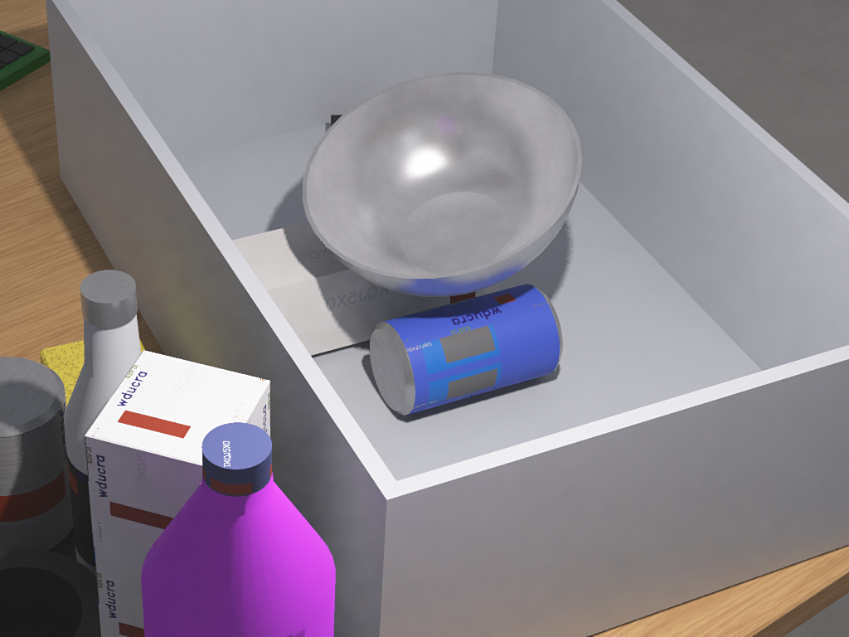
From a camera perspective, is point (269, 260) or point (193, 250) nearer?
point (193, 250)

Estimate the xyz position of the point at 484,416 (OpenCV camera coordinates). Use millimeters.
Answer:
(42, 68, 1270)

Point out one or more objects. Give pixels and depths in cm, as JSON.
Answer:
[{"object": "can", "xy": [465, 348], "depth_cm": 123.9}]

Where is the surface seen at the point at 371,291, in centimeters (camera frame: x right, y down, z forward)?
(-3.8, -1.9, 129.8)

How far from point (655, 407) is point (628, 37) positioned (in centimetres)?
44.2

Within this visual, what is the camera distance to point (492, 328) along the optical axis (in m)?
1.25

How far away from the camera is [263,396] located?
958mm

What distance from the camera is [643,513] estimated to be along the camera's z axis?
1.07 meters

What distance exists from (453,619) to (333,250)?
0.29m

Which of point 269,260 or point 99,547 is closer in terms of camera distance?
point 99,547

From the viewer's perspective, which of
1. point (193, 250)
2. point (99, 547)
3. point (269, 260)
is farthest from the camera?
point (269, 260)

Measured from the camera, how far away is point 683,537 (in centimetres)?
110.3

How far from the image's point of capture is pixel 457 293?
1.21m

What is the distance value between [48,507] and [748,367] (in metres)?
0.52

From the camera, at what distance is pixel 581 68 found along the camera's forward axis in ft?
4.79

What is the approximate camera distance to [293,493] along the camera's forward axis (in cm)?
110.8

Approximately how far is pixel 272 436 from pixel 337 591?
0.351ft

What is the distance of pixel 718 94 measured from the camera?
130.4 cm
